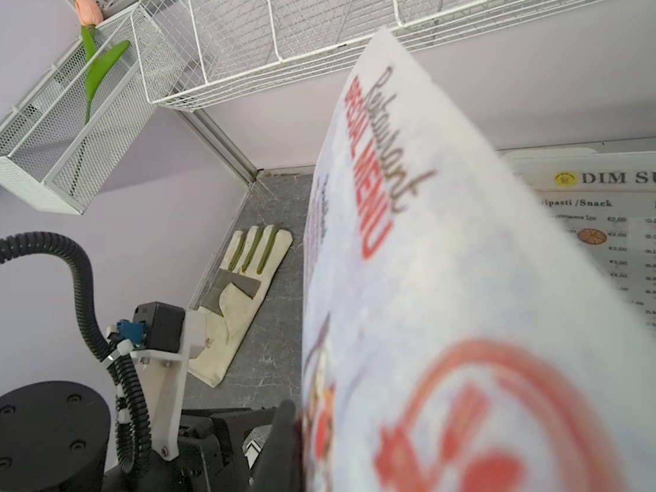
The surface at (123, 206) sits 64.8 centimeters from the camera.
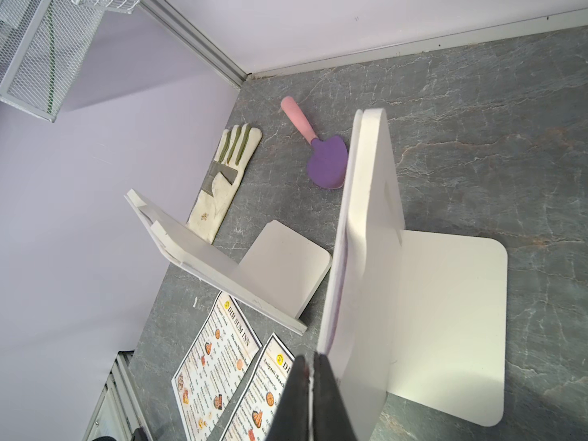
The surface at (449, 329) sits 24.9 centimeters from the camera.
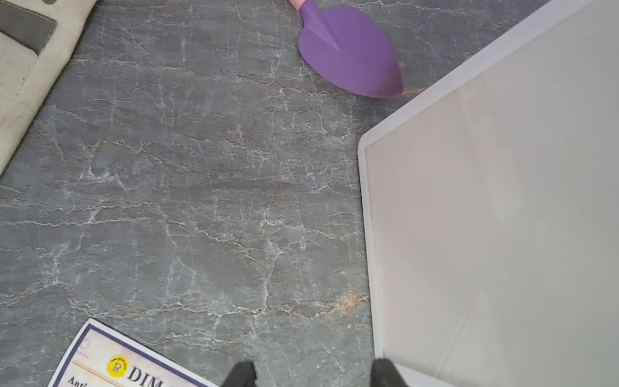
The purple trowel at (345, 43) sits 28.3 centimeters from the camera.
